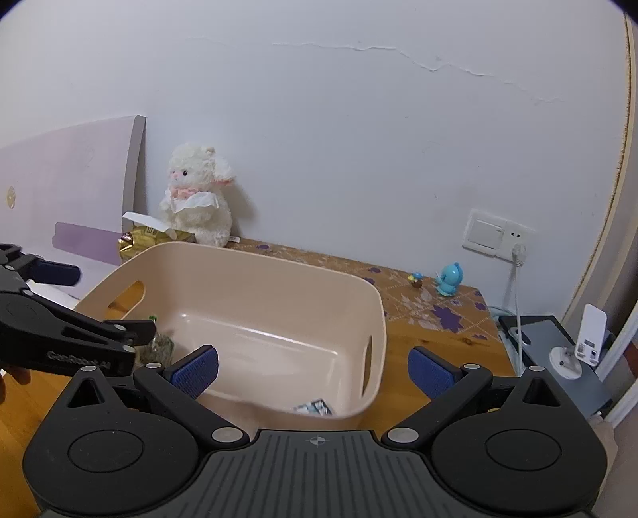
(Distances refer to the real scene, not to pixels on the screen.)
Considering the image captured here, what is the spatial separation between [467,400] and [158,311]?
1.293ft

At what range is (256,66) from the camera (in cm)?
47.9

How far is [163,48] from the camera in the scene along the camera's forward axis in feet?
1.52

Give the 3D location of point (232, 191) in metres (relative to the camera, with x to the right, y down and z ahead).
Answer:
(-0.193, -0.196, 0.621)

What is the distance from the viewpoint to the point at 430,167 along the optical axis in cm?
52.7

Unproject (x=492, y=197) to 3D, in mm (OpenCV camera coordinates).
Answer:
(359, -172, 527)

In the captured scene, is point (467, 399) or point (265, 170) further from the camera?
point (265, 170)

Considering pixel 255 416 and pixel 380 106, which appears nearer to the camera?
pixel 255 416

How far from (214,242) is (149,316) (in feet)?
0.83

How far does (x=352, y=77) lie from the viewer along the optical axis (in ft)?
1.53

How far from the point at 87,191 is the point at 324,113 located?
0.63 m

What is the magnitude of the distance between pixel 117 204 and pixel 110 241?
100 mm

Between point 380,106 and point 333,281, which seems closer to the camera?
point 333,281

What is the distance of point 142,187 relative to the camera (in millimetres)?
648

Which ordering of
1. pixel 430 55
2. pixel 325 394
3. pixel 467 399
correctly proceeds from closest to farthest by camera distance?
pixel 467 399 → pixel 325 394 → pixel 430 55

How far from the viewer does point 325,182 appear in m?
0.58

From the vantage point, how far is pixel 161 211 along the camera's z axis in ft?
1.75

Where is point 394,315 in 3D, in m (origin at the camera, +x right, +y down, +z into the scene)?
(0.126, 0.060, 0.486)

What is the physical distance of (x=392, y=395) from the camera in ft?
1.12

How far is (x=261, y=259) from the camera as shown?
1.161ft

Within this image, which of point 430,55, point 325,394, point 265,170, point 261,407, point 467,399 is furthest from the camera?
point 265,170

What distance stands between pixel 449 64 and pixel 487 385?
59.1 cm

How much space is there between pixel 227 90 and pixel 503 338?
0.79 metres
